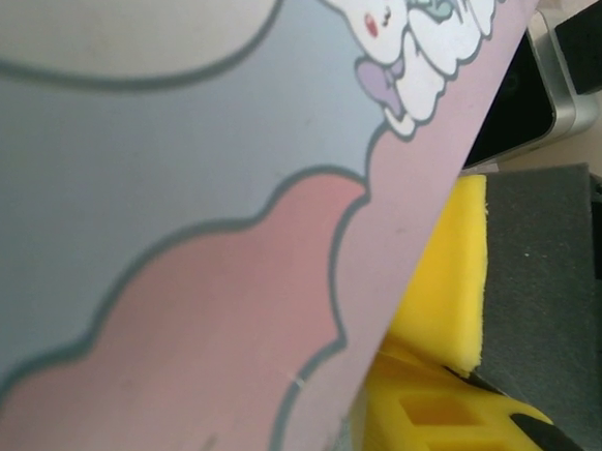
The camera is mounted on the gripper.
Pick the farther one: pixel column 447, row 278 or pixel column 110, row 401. Pixel column 447, row 278.
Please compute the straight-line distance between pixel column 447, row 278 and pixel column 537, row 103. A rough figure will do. Roughly 8 centimetres.
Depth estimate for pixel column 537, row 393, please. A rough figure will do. Roughly 7 centimetres.
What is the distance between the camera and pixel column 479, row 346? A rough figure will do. Roughly 7 centimetres.
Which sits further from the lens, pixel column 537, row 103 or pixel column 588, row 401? Pixel column 537, row 103.
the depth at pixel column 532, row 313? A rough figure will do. Roughly 8 centimetres.
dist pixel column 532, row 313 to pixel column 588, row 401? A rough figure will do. Roughly 2 centimetres.
